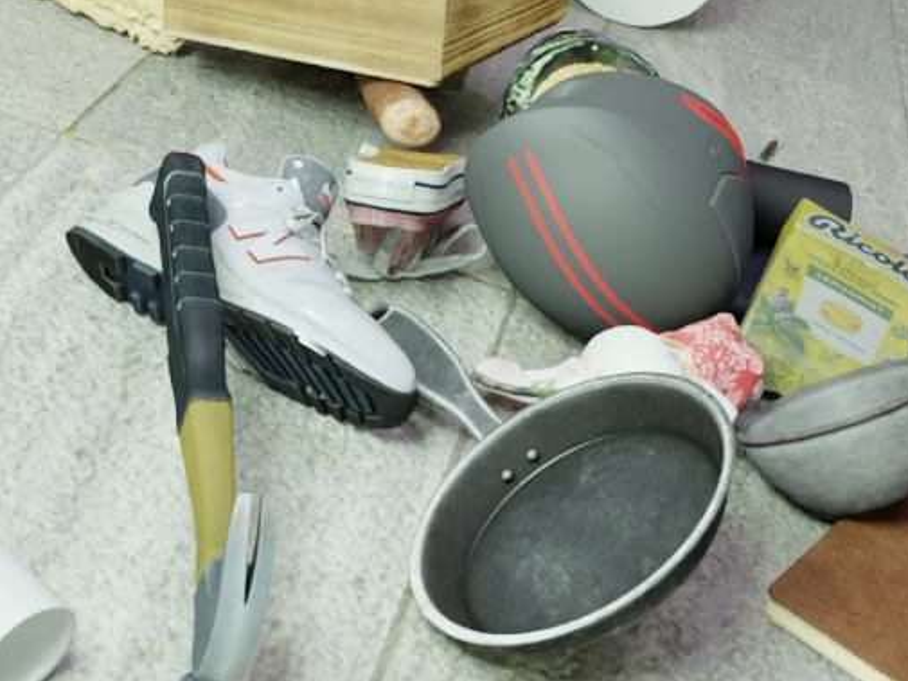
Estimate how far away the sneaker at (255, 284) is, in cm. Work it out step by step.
Edges: (84, 217), (416, 408)
True size across the view: about 22.9 cm
Size in pixels = sqrt((416 - 84)^2 + (408 - 217)^2) = 383 px
Focal length: about 1650 px
Distance from the camera = focal length * true size / size in pixels = 1650 * 22.9 / 383 = 98.7 cm
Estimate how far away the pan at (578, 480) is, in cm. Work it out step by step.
Edges: (379, 314), (703, 557)
True size across the view: about 22.9 cm
Size in pixels = sqrt((703 - 379)^2 + (557 - 314)^2) = 405 px
Distance from the camera = focal length * true size / size in pixels = 1650 * 22.9 / 405 = 93.3 cm
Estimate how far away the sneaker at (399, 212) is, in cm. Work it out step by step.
Edges: (330, 246), (485, 246)
True size across the view: about 10.6 cm
Size in pixels = 485 - 330 = 155 px
Distance from the camera = focal length * true size / size in pixels = 1650 * 10.6 / 155 = 112.8 cm
